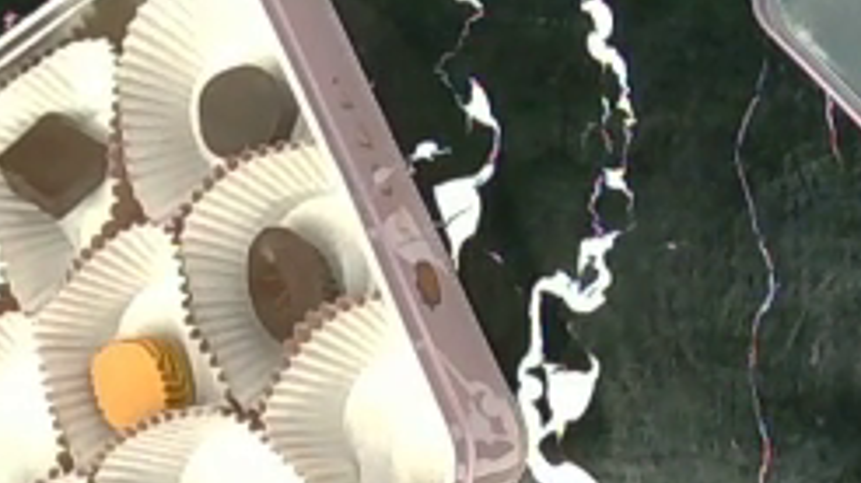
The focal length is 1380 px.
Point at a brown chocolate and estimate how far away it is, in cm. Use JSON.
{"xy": [57, 162], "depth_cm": 43.8}
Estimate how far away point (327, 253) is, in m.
0.402
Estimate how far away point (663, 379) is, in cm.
37.0
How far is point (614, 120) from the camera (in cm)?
37.6
